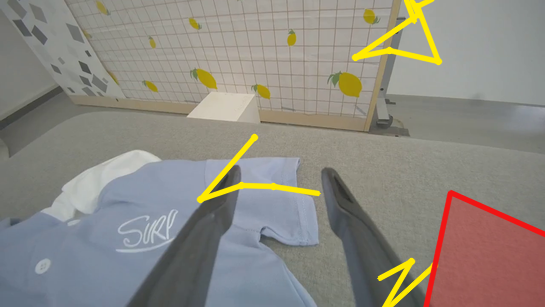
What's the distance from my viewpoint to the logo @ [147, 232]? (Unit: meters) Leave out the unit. 0.201
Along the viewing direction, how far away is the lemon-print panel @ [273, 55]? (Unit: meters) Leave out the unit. 0.754
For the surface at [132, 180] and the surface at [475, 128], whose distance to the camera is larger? surface at [475, 128]
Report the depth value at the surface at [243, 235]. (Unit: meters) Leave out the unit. 0.205
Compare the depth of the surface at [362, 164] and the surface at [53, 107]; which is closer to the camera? surface at [362, 164]
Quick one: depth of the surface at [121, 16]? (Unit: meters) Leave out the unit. 0.810
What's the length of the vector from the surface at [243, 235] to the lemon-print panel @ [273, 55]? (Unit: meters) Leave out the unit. 0.699
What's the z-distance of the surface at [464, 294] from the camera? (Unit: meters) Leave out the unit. 0.159
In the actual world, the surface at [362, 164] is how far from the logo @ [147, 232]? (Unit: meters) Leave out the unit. 0.258
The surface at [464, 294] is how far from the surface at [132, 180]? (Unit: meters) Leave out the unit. 0.335
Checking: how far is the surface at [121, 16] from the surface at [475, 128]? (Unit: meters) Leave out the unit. 1.477
